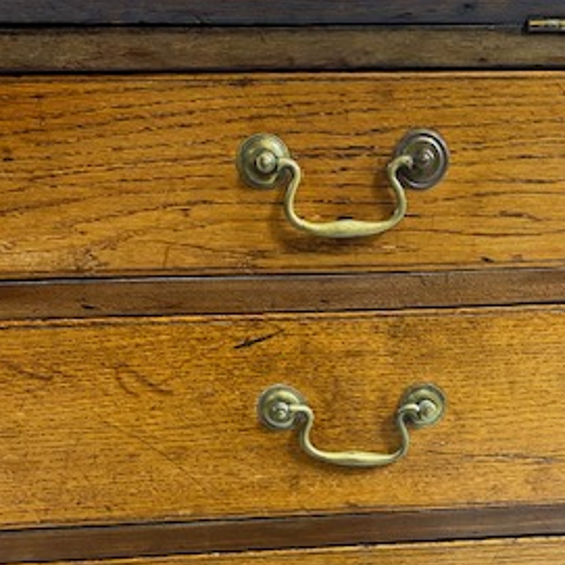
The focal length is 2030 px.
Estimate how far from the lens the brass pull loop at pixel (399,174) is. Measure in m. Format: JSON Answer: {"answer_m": 1.28}
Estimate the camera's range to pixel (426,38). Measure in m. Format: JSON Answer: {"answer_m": 1.25}
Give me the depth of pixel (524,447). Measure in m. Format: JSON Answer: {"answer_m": 1.37}
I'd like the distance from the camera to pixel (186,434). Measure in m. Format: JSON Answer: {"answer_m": 1.35}
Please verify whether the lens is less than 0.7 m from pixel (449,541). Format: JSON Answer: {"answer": false}
